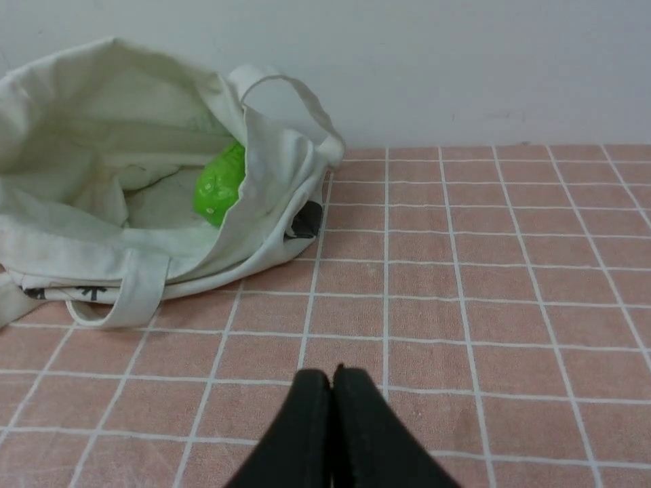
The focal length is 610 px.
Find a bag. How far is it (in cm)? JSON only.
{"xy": [67, 251], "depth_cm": 37.3}
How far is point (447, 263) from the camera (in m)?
0.437
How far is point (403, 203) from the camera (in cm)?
51.6
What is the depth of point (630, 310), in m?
0.385
